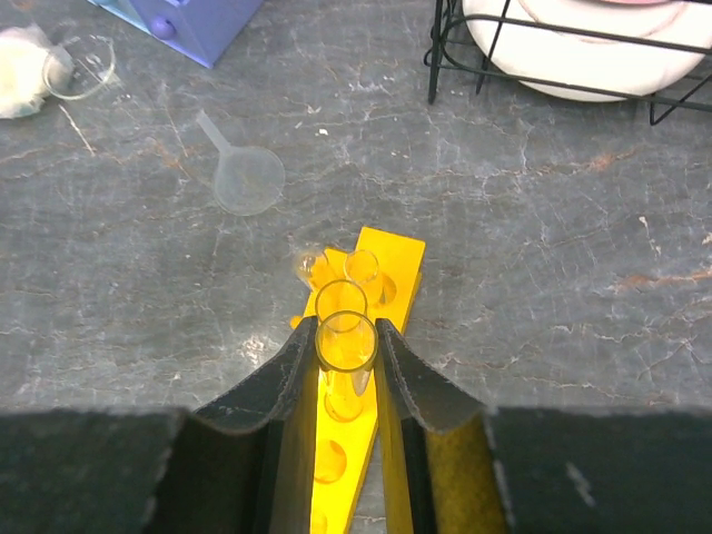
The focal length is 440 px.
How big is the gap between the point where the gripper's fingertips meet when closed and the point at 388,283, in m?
0.101

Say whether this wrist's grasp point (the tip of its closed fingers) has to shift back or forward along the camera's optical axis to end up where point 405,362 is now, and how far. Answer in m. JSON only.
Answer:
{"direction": "back", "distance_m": 0.045}

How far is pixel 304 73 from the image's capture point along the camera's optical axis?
39.3 cm

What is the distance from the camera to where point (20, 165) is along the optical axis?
395 millimetres

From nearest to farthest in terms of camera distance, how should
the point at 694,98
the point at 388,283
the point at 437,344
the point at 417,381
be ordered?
the point at 417,381, the point at 388,283, the point at 437,344, the point at 694,98

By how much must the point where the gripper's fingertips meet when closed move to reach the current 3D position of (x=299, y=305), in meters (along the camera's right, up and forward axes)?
(-0.040, -0.009, 0.192)

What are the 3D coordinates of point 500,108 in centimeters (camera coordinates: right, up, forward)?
(12.4, 13.6, 36.8)

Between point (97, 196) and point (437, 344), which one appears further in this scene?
point (97, 196)

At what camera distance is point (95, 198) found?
0.380m

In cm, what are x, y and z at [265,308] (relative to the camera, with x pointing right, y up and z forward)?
(-7.0, -3.2, 34.3)

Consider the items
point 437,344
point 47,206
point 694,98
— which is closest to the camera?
point 437,344

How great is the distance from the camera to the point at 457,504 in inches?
2.03

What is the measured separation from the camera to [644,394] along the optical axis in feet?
0.999

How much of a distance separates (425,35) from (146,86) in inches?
10.37

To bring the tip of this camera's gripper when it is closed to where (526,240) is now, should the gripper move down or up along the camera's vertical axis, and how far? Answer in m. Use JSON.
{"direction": "up", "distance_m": 0.042}

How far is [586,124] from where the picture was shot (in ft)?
1.174

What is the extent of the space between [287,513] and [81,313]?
0.351m

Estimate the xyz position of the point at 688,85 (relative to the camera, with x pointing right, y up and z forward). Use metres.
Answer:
(0.276, 0.151, 0.356)

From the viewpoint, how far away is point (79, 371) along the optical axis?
1.127 feet

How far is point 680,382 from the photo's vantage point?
0.305 meters

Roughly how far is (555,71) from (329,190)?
7.58 inches

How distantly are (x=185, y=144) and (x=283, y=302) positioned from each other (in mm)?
172

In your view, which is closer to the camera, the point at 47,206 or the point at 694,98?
the point at 694,98

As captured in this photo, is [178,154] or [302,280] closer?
[302,280]

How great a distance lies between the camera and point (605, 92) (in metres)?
0.298

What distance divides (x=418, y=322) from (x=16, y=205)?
36.9 centimetres

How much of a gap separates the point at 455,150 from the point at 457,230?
2.77 inches
